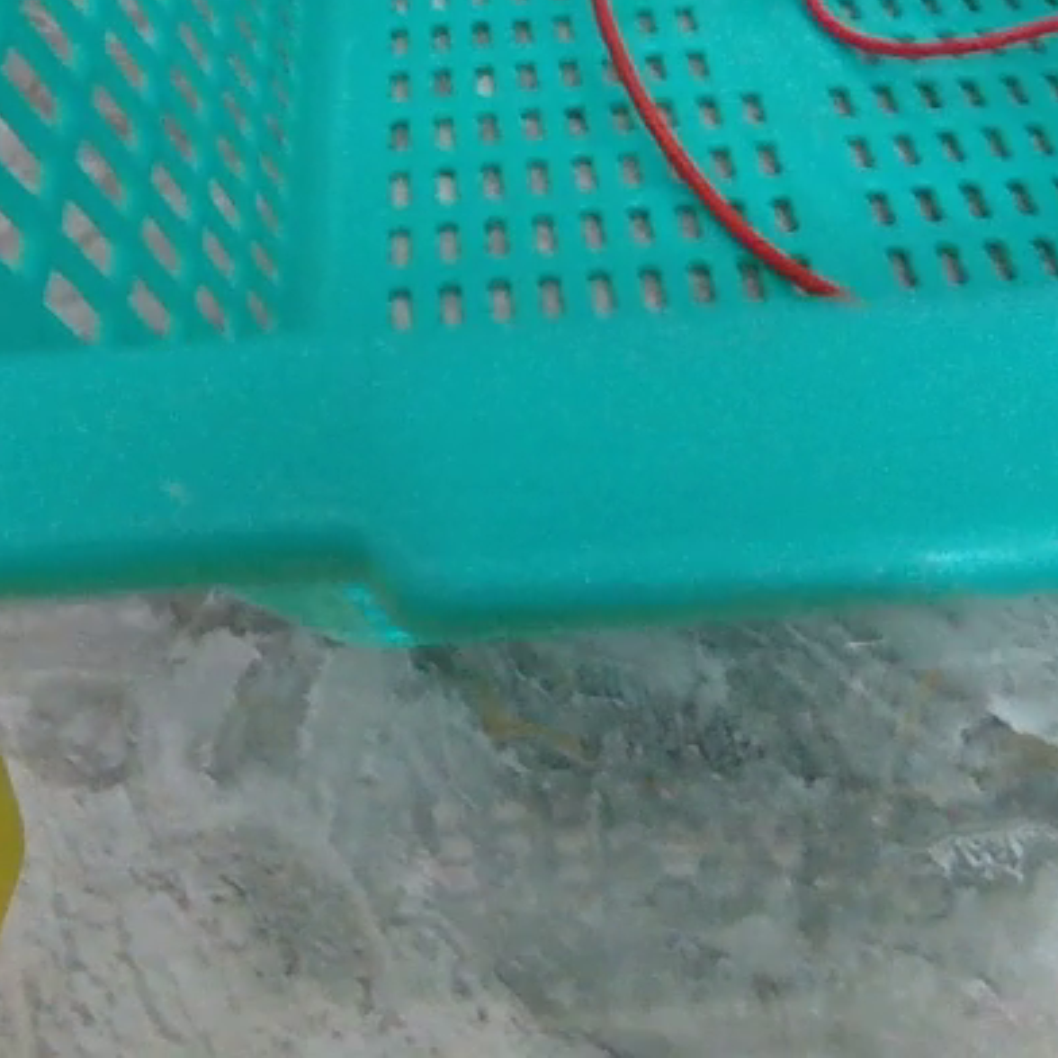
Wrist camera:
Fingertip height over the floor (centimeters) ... 5.2
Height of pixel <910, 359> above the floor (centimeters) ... 10.6
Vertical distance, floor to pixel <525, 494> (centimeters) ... 10.6
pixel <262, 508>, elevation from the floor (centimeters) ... 10.6
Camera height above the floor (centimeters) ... 14.8
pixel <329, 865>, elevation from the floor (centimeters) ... 0.0
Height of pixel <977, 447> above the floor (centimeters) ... 10.6
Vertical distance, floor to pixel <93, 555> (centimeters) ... 10.5
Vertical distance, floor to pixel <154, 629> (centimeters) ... 0.0
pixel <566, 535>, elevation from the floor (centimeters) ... 10.5
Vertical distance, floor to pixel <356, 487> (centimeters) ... 10.6
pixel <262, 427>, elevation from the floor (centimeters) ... 10.6
